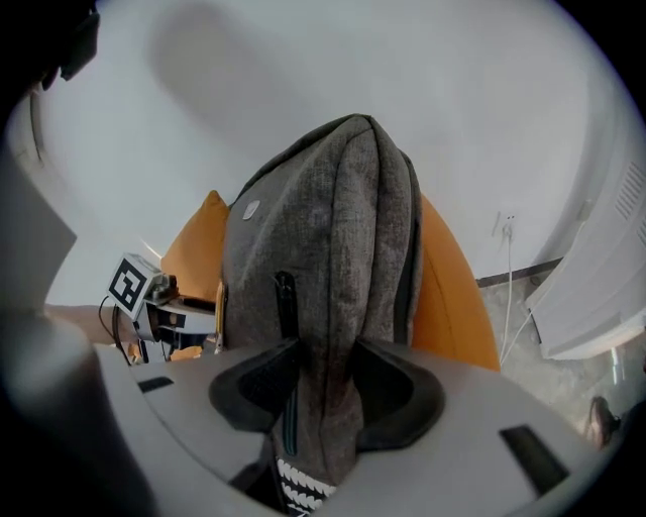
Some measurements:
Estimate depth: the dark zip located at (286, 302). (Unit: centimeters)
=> Somewhere near 10.7 cm.
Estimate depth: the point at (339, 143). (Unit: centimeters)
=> Somewhere near 10.2 cm.
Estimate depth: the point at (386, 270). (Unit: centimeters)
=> Somewhere near 10.6 cm.
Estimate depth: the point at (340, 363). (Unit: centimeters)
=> Somewhere near 9.8 cm.
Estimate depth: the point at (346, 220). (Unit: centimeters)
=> Somewhere near 10.1 cm.
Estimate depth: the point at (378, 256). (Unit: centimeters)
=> Somewhere near 10.6 cm.
